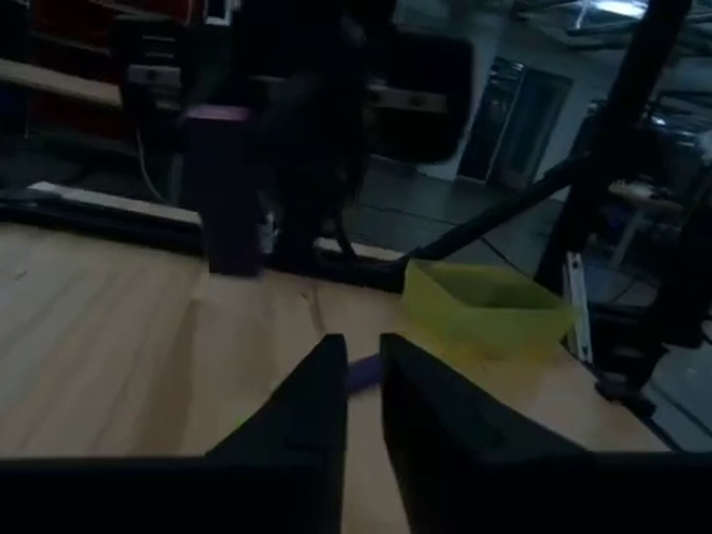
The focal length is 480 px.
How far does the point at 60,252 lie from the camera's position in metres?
0.513

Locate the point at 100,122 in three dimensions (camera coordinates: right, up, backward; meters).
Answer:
(-1.794, 1.014, -3.229)

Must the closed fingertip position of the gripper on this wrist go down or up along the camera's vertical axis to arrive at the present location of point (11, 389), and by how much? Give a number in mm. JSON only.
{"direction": "down", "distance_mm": 65}

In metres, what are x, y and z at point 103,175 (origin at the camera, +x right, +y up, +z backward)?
(-1.820, 0.656, -3.317)

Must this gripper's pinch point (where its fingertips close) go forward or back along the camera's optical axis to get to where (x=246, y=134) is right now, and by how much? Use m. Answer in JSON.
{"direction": "forward", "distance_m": 0.091}

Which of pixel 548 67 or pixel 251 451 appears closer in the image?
pixel 251 451

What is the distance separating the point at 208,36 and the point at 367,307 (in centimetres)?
40.7

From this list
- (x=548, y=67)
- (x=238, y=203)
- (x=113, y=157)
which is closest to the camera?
(x=238, y=203)

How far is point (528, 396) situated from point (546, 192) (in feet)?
0.933

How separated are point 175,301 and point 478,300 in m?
0.397

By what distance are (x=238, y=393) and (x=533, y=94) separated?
511.6cm

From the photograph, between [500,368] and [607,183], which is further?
[607,183]

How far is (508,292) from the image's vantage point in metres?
0.673

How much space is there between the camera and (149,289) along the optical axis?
1.619 feet

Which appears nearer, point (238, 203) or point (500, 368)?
point (238, 203)

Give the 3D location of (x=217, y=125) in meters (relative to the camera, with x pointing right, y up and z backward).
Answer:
(-0.058, 0.059, -0.196)

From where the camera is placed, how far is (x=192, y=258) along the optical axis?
596mm

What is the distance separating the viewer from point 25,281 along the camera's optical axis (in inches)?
17.42

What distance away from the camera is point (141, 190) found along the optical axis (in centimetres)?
322.8

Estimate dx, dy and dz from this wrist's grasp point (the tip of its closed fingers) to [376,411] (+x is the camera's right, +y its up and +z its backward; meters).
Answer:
(0.015, -0.101, -0.295)

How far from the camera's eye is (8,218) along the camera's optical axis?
552mm

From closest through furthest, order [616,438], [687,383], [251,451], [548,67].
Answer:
[251,451] < [616,438] < [687,383] < [548,67]

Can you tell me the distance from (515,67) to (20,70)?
416.8cm

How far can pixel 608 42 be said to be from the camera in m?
4.655

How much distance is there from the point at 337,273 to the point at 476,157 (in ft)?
15.471

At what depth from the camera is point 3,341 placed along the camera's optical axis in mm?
353

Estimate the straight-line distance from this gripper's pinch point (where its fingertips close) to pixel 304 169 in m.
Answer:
0.149
